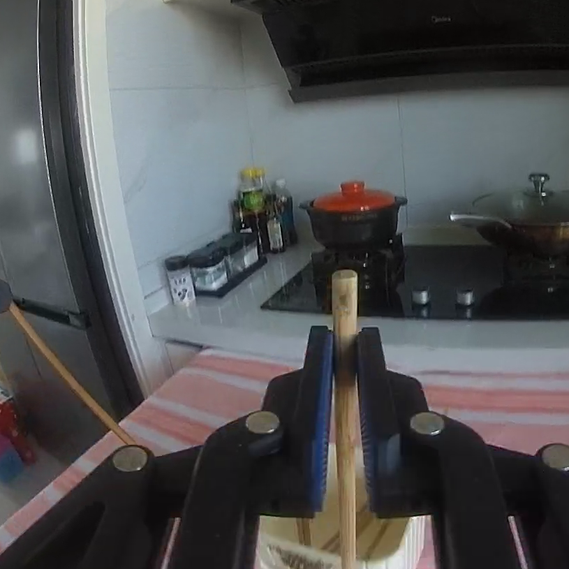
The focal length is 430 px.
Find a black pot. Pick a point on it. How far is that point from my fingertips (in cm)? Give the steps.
Where the fingertips would meet: at (345, 342), depth ~ 12.9 cm
Black pot: at (374, 227), depth ~ 94.9 cm
Ahead = object depth - fingertip depth = 94.9 - 12.9 = 82.0 cm
Right of the fingertips ~ 7.2 cm
Down from the fingertips ~ -2.7 cm
Straight-line distance = sqrt(ahead**2 + right**2 + down**2) = sqrt(82.0**2 + 7.2**2 + (-2.7)**2) = 82.4 cm
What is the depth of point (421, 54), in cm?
98.7
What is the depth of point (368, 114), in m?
1.198
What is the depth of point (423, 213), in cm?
122.2
